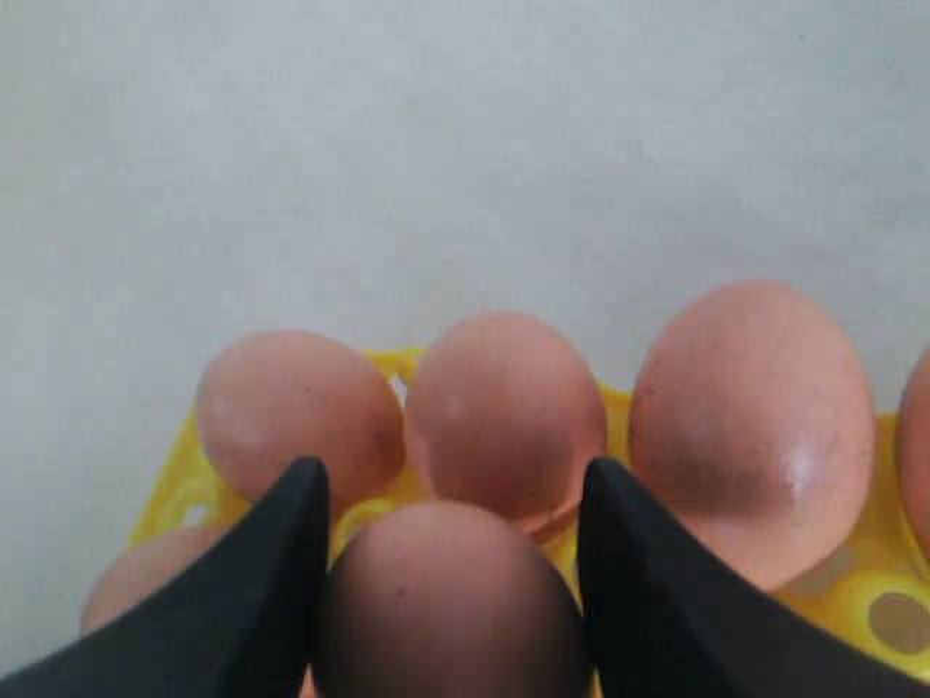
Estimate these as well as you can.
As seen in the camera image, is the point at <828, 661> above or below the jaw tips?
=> In the camera image, the point at <828, 661> is below the jaw tips.
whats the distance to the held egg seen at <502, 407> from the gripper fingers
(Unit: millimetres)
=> Distance is 22 millimetres.
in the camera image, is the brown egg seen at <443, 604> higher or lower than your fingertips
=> The brown egg seen at <443, 604> is lower in the camera image.
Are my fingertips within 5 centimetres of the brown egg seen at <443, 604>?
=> Yes.
